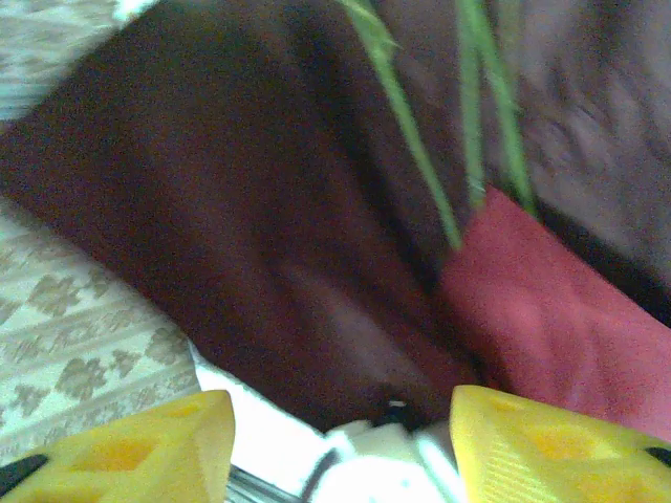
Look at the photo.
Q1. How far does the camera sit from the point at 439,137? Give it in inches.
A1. 9.8 inches

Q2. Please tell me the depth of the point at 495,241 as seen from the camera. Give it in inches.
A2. 9.1 inches

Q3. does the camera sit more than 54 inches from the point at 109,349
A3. no

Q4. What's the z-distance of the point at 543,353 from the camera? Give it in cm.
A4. 22.4 centimetres

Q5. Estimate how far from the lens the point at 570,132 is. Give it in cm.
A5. 19.6 centimetres

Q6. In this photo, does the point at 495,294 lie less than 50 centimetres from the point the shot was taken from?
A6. yes

